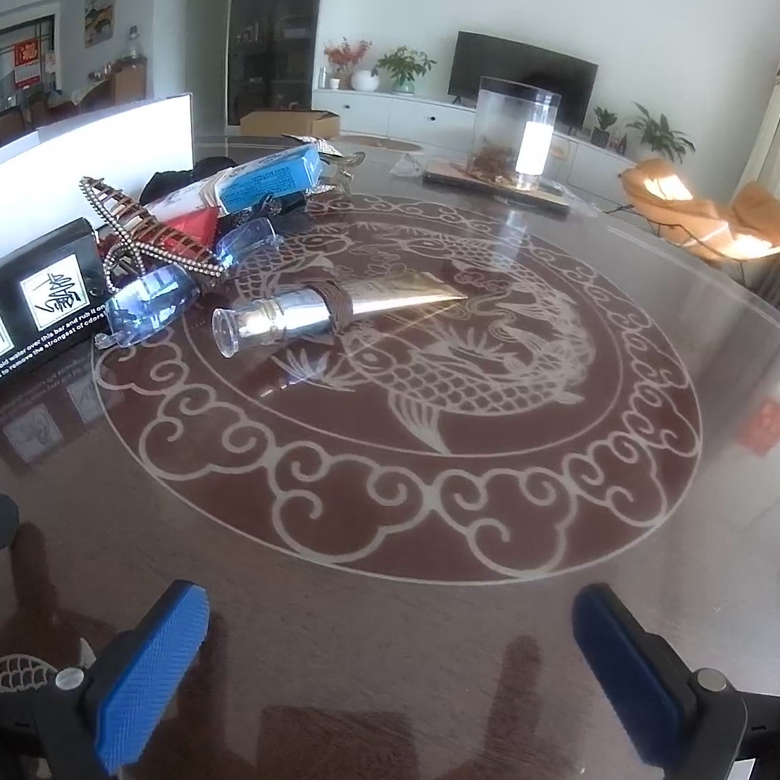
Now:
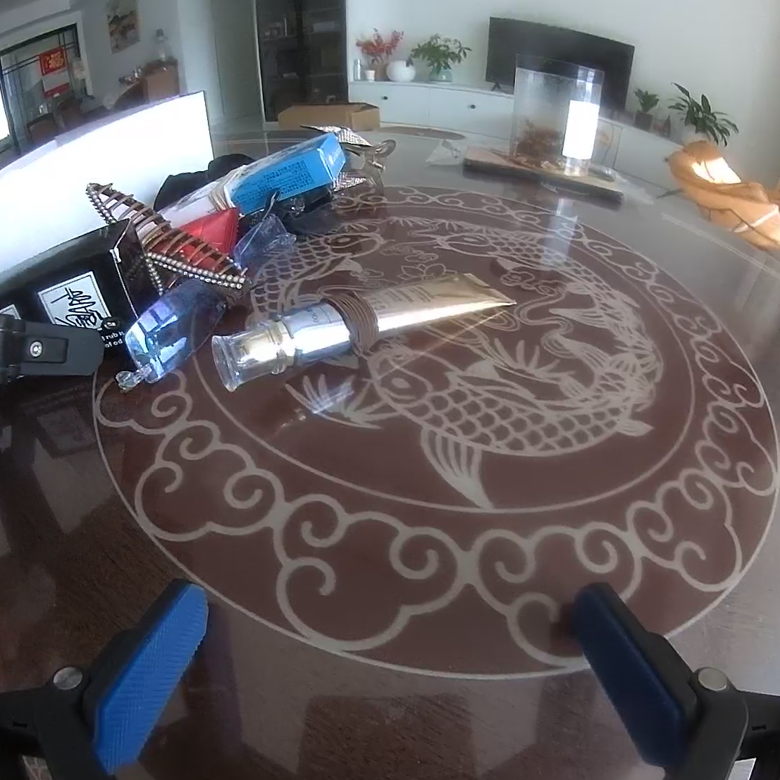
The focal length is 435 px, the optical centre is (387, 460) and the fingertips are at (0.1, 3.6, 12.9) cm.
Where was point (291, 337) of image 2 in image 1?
[282, 313]
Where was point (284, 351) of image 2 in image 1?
[276, 325]
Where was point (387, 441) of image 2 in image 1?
[360, 401]
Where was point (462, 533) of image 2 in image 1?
[425, 471]
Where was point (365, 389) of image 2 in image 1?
[340, 361]
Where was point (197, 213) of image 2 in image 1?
[184, 209]
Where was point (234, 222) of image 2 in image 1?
[213, 219]
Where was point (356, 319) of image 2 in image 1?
[335, 303]
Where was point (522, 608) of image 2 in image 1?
[479, 530]
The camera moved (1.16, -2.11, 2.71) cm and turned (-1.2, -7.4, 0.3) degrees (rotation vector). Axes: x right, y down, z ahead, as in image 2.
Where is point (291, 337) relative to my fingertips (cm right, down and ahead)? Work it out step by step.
Same point in image 1: (282, 313)
Lens distortion: too large to triangulate
Estimated depth: about 14.4 cm
Right of the camera: about -3.3 cm
Down from the camera: about -4.3 cm
From the fingertips = (right, down, depth) - fingertips = (-3.3, -4.3, 14.4) - (0.1, 3.6, 12.9) = (-3.4, -7.9, 1.5) cm
Would the fingertips close on that exact spot? no
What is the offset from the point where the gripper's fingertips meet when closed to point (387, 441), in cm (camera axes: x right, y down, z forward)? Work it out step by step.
Same point in image 1: (360, 401)
Lens distortion: small
With the camera's turn undone = (360, 401) rotated by (1.2, 7.4, -0.3) degrees = (416, 392)
Shift in y = 392 - 441 = -49 px
Pixels from centre = 392 - 460 = -68 px
Depth = (focal length * move down - pixels from centre * move ahead) / shift = (435 * (-2.11) - (-68) * 2.71) / (-49) = (-917.85 - (-184.28)) / (-49) = -733.57 / (-49) = 15.0 cm
Right of the camera = (x - centre x) * depth / focal length = (387 - 387) * 15.0 / 435 = 0.0 cm
Down from the camera = (y - centre y) * depth / focal length = (441 - 460) * 15.0 / 435 = -0.7 cm
From the fingertips = (right, down, depth) - fingertips = (0.0, -0.7, 15.0) - (0.1, 3.6, 12.9) = (-0.1, -4.3, 2.1) cm
Would the fingertips close on that exact spot? no
